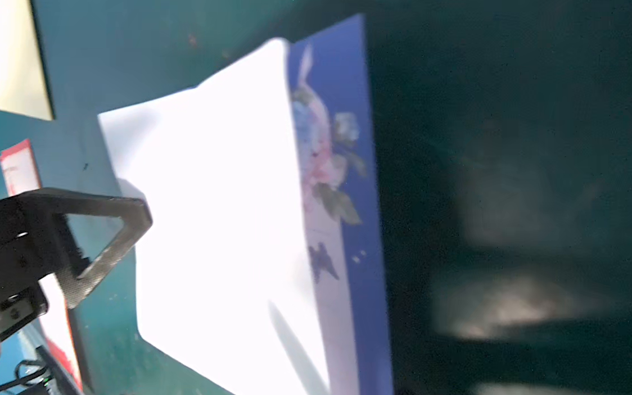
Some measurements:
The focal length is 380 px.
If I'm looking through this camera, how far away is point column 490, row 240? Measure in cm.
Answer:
around 8.9 cm
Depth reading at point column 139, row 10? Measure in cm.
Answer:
around 15.0 cm
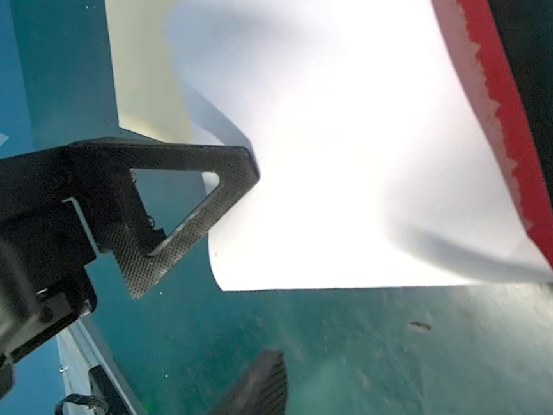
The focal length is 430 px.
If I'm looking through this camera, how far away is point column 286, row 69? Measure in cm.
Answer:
around 14.0 cm
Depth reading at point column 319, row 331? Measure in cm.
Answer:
around 17.6 cm
